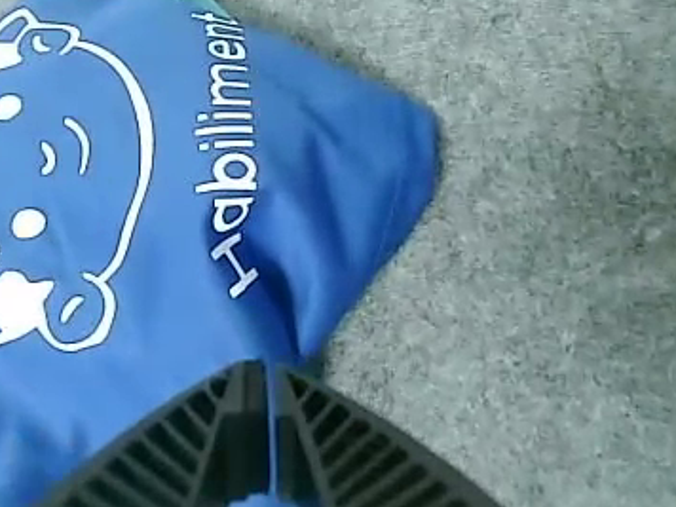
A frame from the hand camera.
Q1. Tell me the distance between the camera and the blue shirt at <95, 259>.
A1. 284 mm

Q2. Camera-to-spot at pixel <631, 428> range?
A2. 292 mm

Q3. What is the distance between the camera and the spot at pixel <297, 321>?
A3. 294 mm

Q4. What depth would a depth sensor at the camera report for the spot at pixel <473, 473>?
A4. 301 mm

Q5. How far off is the spot at pixel <143, 139> from whoever took this picture?
A5. 281 mm

